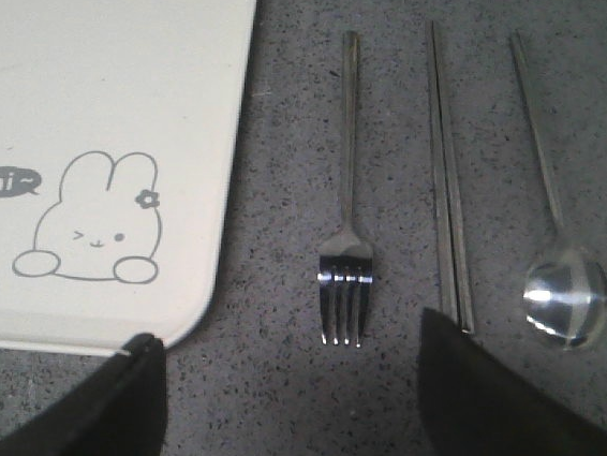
Q1. How far would I have to move to get from the surface at <17, 235> to the surface at <437, 111> in a straight line, in inches? Number only.
A1. 8.8

Q2. Depth order question: does the surface at <551, 115> come after the surface at <183, 338> going away from the camera? Reply YES or NO.
A2. YES

Q3. Which of the surface at <536, 357> and the surface at <435, 45> is at the greater distance from the camera?
A3. surface at <435, 45>

Q4. depth of the surface at <437, 111>
Answer in inches. Number only.
A4. 11.3

